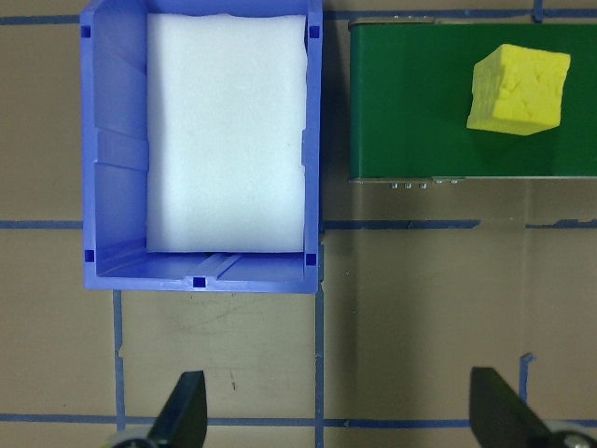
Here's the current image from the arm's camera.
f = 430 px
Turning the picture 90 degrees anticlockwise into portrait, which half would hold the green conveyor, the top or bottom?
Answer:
top
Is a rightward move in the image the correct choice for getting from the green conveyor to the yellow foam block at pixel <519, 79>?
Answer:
yes
